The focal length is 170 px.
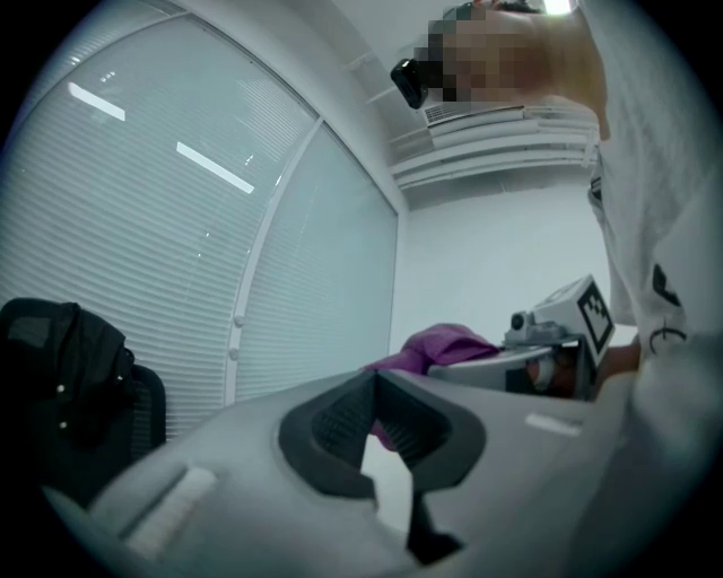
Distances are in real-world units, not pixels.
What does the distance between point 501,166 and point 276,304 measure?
6.953 ft

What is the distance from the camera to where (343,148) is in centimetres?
101.8

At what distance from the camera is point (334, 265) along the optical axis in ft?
3.032

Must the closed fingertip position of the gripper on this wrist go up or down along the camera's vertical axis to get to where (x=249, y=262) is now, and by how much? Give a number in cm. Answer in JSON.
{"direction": "up", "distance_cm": 14.7}

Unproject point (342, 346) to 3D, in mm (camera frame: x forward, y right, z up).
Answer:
(936, -149, -329)

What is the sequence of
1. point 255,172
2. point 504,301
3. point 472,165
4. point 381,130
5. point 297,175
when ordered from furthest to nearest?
1. point 381,130
2. point 472,165
3. point 504,301
4. point 297,175
5. point 255,172

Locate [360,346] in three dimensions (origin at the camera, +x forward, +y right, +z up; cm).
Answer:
(107.3, -5.2, -37.5)

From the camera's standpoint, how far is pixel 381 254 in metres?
1.357

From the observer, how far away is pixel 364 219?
118.4 centimetres

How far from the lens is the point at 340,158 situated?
3.245 feet

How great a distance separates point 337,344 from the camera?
90.1 centimetres

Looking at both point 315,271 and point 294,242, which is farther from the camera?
point 315,271

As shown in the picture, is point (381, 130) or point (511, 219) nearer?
point (511, 219)

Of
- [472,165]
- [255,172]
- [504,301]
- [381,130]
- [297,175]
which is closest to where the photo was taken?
[255,172]

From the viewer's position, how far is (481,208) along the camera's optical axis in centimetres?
147.7

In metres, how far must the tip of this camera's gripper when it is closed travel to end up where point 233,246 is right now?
0.651

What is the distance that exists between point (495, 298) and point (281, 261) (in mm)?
1476

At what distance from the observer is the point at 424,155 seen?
4.532ft

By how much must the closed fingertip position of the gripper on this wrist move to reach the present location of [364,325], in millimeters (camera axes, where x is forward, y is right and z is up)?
(1007, -39, -195)

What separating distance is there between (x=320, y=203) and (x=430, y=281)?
110.0 centimetres

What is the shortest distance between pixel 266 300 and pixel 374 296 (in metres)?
0.772

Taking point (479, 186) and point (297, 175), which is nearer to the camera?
point (297, 175)

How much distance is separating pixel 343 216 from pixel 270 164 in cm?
50.6

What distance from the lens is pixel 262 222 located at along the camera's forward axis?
57.7 cm

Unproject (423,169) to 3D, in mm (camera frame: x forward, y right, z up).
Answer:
(1547, 569, 1255)

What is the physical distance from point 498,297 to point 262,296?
1.551m

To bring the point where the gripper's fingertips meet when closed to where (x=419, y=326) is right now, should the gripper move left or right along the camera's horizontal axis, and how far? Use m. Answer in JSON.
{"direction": "right", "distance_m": 0.414}
